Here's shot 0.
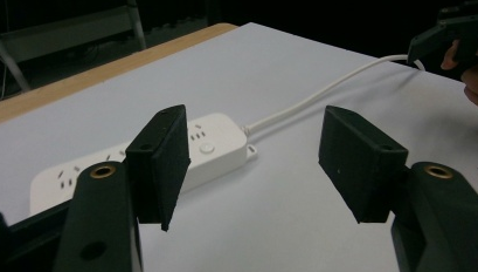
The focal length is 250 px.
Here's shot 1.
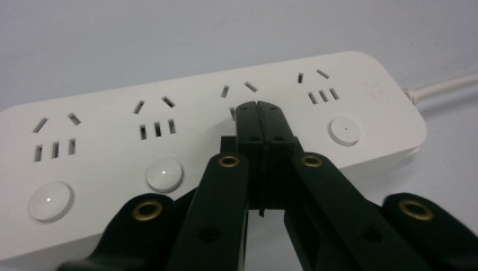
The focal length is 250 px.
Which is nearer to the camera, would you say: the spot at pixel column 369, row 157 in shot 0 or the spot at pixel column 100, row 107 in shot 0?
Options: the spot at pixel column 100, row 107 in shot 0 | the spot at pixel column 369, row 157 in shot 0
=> the spot at pixel column 369, row 157 in shot 0
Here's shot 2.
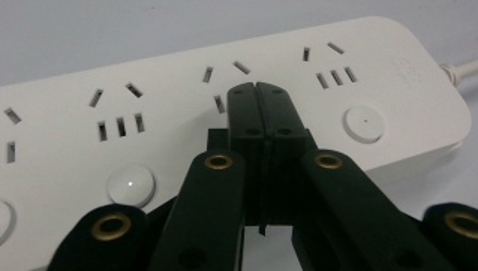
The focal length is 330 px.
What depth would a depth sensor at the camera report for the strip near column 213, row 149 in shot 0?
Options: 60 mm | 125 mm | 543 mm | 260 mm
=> 260 mm
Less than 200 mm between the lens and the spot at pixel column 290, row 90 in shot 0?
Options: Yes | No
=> No
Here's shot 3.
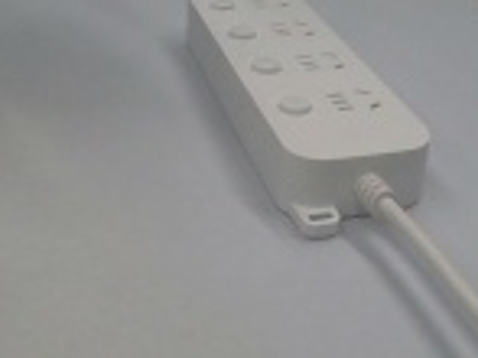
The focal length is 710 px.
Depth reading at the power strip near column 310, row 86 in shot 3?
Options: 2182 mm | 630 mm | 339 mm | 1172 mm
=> 339 mm
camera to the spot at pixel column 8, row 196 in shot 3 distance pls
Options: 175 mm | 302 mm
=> 302 mm
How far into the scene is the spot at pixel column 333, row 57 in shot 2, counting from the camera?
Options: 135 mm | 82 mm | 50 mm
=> 135 mm
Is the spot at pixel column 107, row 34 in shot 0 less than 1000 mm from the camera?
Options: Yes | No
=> No
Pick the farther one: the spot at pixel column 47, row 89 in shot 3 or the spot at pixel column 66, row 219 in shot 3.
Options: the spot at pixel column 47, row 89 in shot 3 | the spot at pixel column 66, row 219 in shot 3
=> the spot at pixel column 47, row 89 in shot 3
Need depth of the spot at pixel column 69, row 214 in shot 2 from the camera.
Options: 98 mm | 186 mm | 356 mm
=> 98 mm
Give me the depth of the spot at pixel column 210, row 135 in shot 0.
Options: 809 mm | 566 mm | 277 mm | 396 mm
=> 277 mm
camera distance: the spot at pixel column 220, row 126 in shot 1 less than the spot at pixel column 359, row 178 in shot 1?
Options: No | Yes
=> Yes
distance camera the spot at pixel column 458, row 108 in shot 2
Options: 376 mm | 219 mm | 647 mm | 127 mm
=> 127 mm
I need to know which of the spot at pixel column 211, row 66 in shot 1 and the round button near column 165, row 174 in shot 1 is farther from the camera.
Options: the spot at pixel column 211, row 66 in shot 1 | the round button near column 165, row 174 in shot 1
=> the spot at pixel column 211, row 66 in shot 1
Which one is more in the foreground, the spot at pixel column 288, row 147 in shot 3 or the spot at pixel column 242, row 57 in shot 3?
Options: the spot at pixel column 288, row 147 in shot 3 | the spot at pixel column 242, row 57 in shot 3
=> the spot at pixel column 288, row 147 in shot 3
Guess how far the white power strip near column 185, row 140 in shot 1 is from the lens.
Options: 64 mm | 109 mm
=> 109 mm
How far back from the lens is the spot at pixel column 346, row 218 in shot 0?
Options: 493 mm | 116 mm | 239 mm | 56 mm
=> 239 mm
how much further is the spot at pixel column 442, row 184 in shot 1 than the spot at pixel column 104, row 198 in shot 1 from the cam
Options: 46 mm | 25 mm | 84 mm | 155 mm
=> 46 mm
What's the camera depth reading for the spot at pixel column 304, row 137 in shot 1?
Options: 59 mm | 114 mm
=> 114 mm
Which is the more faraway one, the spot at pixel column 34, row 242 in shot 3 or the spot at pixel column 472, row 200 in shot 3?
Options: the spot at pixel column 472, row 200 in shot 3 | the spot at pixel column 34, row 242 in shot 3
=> the spot at pixel column 472, row 200 in shot 3
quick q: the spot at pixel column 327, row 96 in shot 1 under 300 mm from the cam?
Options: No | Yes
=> Yes
